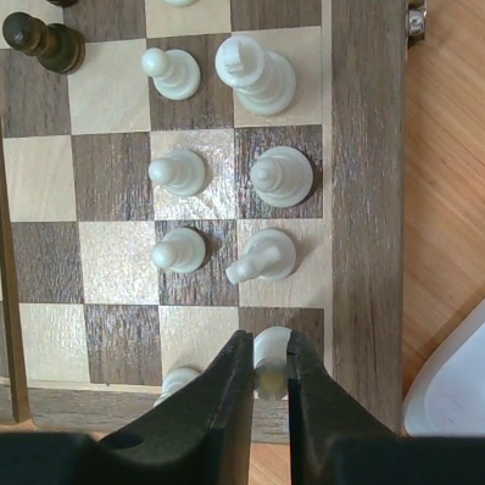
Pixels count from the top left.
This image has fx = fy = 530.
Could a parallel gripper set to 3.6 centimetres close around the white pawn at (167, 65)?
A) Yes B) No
A
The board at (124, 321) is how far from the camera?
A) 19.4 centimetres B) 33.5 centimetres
A
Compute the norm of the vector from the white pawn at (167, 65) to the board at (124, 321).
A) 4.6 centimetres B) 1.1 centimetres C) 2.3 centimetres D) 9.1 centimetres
D
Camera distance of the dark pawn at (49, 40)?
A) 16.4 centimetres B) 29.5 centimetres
A
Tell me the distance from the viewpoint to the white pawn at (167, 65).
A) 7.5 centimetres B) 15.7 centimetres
B
